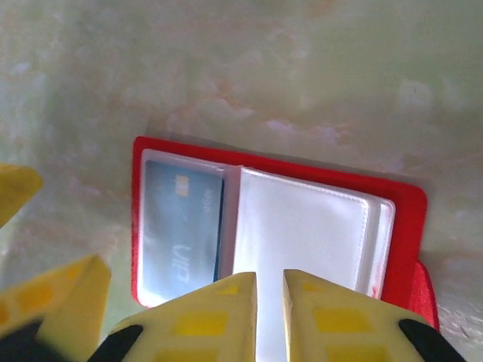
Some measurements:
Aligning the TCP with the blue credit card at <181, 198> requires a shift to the left.
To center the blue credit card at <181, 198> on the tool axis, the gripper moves 1.8 inches left and 0.9 inches down.
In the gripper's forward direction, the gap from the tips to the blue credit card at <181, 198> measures 3.3 inches.
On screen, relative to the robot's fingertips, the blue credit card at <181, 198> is higher.
